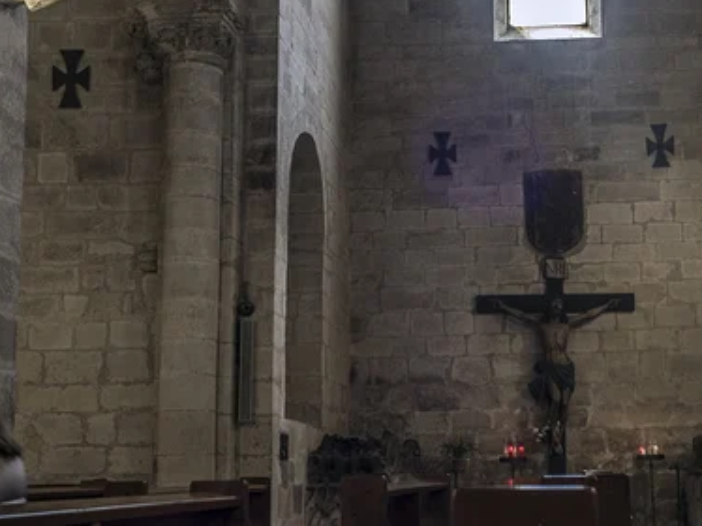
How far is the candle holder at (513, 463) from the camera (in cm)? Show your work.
Edge pixels: (511, 441), (511, 485)
Actual size ≈ 38.3 cm
Size in the image = 485 − 441 = 44 px
Focal length ≈ 1630 px
Depth = focal length × actual size ÷ size in the image = 1630 × 38.3 ÷ 44 = 1418.8 cm
